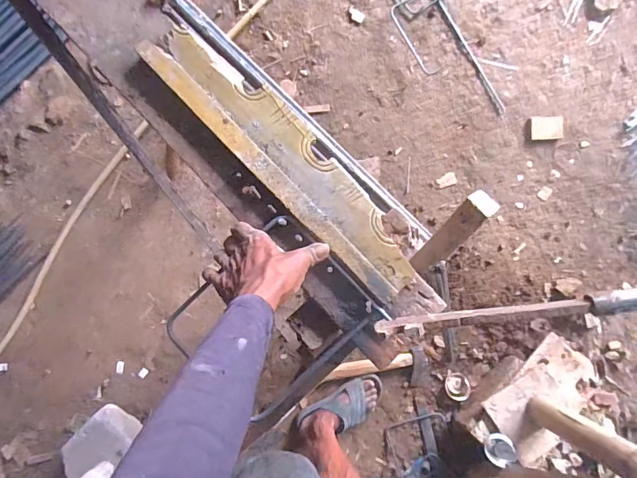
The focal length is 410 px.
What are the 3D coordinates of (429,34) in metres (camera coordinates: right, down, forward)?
(0.347, -0.639, 1.290)

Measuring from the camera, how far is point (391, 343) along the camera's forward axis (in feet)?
1.647

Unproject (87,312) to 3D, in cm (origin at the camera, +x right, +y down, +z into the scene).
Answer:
(-73.0, 23.4, 130.7)

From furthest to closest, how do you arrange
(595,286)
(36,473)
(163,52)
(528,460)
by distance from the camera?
(36,473)
(595,286)
(528,460)
(163,52)

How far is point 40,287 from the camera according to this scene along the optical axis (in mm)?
1353

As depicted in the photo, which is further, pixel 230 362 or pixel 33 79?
pixel 33 79

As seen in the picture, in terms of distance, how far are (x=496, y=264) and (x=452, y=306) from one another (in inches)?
7.38

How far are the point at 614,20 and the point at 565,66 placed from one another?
8.97 inches

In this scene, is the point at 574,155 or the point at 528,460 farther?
the point at 574,155

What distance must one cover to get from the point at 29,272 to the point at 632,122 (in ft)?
6.519

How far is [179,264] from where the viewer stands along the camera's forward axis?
4.292 ft

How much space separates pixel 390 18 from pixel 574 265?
0.950m

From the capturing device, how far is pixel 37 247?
53.73 inches

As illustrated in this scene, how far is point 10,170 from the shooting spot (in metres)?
1.389

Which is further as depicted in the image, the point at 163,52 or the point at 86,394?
the point at 86,394

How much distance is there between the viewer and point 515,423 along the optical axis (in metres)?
1.125

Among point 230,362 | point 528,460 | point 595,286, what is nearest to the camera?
point 230,362

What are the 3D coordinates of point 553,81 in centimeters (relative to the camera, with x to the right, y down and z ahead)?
(73.1, -48.8, 128.3)

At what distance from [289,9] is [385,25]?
315mm

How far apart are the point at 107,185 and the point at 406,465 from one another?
50.50 inches

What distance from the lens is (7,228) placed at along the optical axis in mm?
1385

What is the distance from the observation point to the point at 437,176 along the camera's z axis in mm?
1262

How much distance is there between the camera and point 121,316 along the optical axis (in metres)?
1.303
